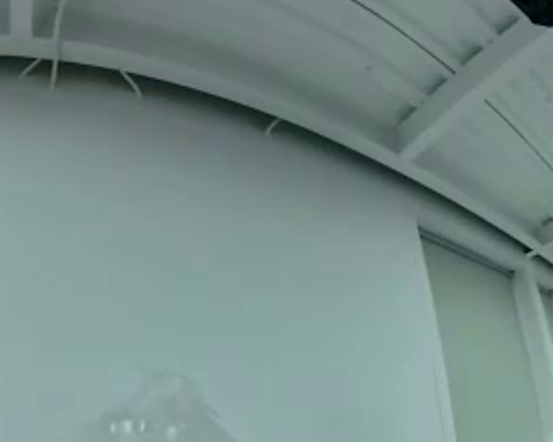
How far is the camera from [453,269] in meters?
2.042

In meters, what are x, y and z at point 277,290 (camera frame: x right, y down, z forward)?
(0.000, 0.258, 1.221)

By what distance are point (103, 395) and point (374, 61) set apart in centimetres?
174.7

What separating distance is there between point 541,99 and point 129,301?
224.3 cm

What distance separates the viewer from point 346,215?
5.345 feet

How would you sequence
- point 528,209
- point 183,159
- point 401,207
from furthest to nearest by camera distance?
1. point 528,209
2. point 401,207
3. point 183,159

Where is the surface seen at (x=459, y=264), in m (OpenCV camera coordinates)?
(1.310, 0.251, 2.111)

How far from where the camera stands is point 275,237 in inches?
53.94

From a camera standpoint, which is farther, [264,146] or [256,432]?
[264,146]

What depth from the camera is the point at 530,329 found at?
6.783 feet

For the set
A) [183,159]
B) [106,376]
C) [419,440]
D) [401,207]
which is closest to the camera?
[106,376]

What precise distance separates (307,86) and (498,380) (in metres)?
2.132

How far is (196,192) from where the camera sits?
1355 millimetres

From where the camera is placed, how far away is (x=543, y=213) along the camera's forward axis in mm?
2286

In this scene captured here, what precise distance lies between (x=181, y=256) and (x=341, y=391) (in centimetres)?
76.6

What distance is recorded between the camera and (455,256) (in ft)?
7.019

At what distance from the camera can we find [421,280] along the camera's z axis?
160.6 centimetres

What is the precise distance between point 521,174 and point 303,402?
220.1 centimetres

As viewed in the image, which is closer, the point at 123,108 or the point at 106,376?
the point at 106,376

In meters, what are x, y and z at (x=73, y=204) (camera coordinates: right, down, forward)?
(-0.701, -0.092, 1.131)

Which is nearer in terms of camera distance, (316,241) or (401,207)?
(316,241)

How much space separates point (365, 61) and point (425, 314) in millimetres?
1293

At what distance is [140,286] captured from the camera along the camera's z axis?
1046mm
